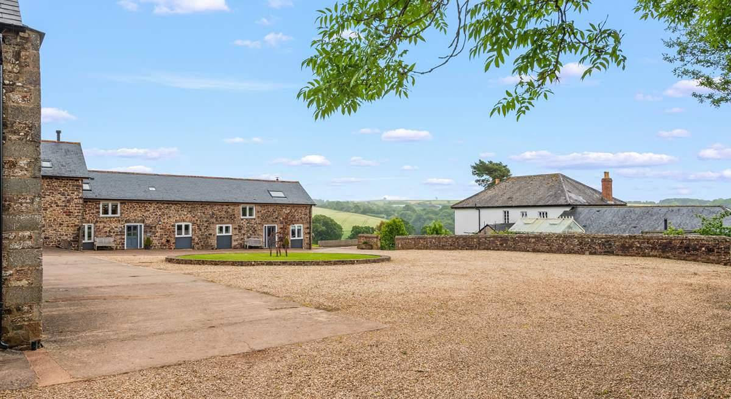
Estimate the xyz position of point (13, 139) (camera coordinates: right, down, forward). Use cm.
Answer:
(-403, -69, 561)

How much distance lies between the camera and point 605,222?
1411 inches

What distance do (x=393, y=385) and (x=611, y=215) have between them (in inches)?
1430

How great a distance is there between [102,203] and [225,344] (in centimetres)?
2823

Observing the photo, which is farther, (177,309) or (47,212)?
(47,212)

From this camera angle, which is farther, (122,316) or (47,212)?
(47,212)

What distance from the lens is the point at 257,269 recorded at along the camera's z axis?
1479cm

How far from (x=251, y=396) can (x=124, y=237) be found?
98.5 ft

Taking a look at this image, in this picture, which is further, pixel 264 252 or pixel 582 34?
pixel 264 252

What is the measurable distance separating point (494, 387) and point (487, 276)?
8.86m

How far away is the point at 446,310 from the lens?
8039mm

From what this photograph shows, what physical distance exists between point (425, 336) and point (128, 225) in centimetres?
2933

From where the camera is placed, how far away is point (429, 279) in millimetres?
12406

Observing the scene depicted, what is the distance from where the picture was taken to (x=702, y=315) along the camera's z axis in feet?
25.4

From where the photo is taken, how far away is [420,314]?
771cm

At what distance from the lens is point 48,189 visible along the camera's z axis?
27.5m

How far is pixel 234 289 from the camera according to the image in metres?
10.3

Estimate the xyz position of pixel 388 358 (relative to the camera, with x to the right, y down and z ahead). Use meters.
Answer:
(0.25, 1.71, 5.29)

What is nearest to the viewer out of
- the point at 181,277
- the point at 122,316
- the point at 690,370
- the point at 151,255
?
the point at 690,370

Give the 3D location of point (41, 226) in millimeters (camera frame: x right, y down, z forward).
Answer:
(-3793, 313, 5738)

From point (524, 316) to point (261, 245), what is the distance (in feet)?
97.1

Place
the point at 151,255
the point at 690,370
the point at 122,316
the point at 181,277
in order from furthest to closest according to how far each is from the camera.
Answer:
the point at 151,255, the point at 181,277, the point at 122,316, the point at 690,370

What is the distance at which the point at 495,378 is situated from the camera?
4656 mm
